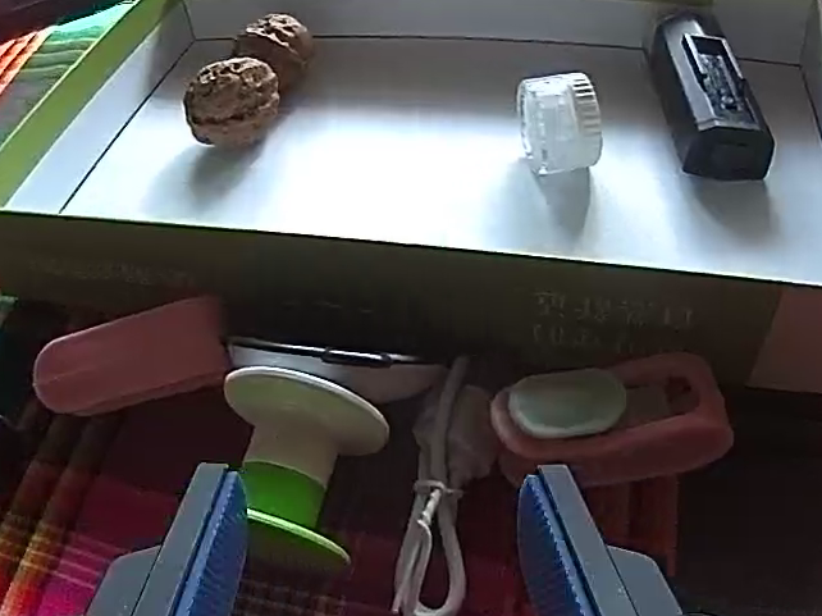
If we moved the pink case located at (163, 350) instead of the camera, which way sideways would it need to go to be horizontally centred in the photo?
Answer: right
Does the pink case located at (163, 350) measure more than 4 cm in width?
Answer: no
